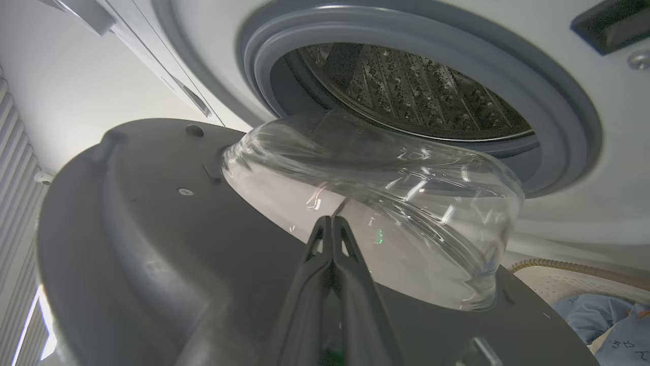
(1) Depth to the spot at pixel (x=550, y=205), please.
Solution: 10.1 in or so.
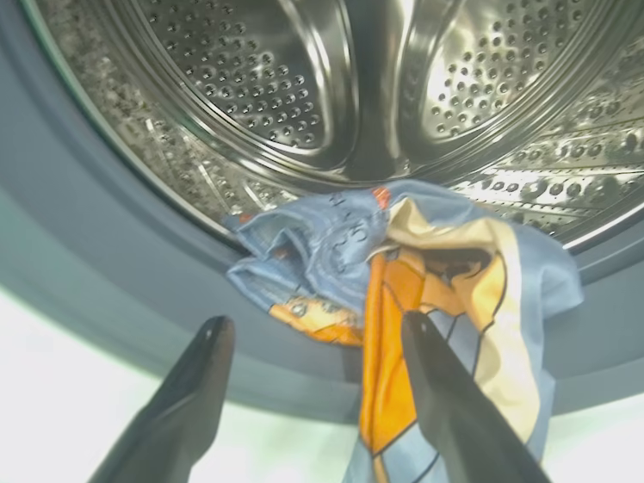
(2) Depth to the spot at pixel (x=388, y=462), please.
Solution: 5.8 in or so.
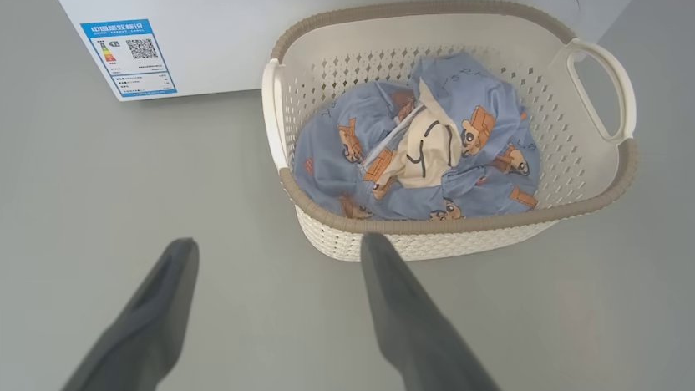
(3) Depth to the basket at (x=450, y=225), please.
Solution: 11.9 in or so.
